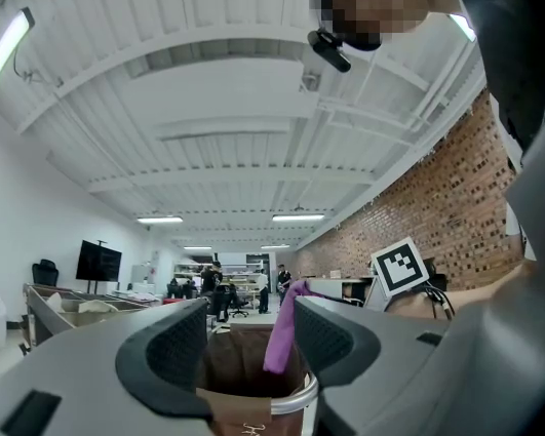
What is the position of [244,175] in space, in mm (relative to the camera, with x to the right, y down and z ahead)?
(-464, -724, 2561)

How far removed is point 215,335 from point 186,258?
5040mm

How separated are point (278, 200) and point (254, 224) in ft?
4.284

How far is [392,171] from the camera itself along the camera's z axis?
256.4cm

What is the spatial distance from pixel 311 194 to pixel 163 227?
4513mm

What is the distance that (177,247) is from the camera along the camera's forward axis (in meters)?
4.507

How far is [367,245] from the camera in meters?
3.311

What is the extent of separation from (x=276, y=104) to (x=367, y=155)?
2.044m

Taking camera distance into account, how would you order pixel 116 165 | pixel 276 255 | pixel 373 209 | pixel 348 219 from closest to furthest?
pixel 116 165 → pixel 373 209 → pixel 348 219 → pixel 276 255

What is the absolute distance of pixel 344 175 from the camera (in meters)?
2.886

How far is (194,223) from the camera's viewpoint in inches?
174.15

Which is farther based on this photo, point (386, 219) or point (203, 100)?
point (386, 219)

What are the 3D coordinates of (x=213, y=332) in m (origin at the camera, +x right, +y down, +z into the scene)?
(-0.202, 0.421, 0.456)

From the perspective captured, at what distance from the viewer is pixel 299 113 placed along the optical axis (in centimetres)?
134.2

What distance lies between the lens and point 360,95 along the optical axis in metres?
1.409

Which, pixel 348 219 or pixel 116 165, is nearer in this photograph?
pixel 116 165

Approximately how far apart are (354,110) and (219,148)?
1.795m

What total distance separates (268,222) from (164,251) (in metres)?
3.484

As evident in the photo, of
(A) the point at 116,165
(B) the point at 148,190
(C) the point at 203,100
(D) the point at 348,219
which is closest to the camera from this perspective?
(C) the point at 203,100

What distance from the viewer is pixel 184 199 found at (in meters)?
3.346

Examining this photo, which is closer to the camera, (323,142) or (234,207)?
(323,142)

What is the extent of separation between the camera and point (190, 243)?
4483 mm

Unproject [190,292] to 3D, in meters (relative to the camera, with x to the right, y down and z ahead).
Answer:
(-2.657, 2.493, 4.339)
